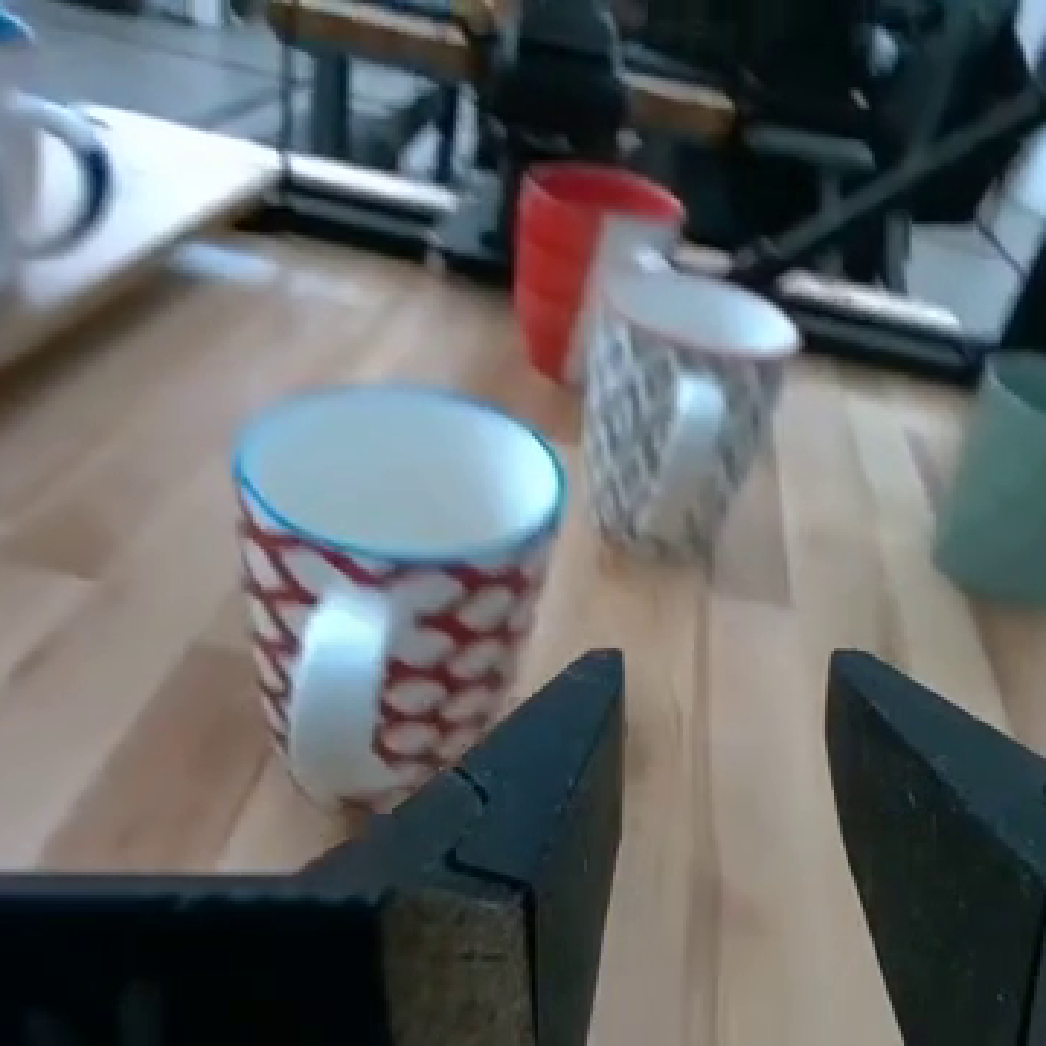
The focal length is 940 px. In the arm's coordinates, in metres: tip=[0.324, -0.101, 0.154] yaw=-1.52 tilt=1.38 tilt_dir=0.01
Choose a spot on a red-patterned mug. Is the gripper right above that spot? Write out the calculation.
Red-patterned mug: pixel (399, 489)
Spot straight below the gripper: below the picture
Offset right in the picture ≈ -0.069 m
Offset up in the picture ≈ 0.147 m
Picture right, in the arm's axes = (cos(yaw), sin(yaw)) = (cos(-1.52), sin(-1.52)) = (0.051, -0.999)
Picture up, in the arm's axes = (-sin(yaw), cos(yaw)) = (0.999, 0.051)
Move = offset right * picture right + offset up * picture up = -0.069 * (0.051, -0.999) + 0.147 * (0.999, 0.051) = (0.143, 0.076) m
Goal = tip + move = (0.324, -0.101) + (0.143, 0.076) = (0.467, -0.025) m
Length of the move = sqrt(0.143^2 + 0.076^2) = 0.162 m
Lined up (within 0.02 m)? 0.162 >= 0.02, so no
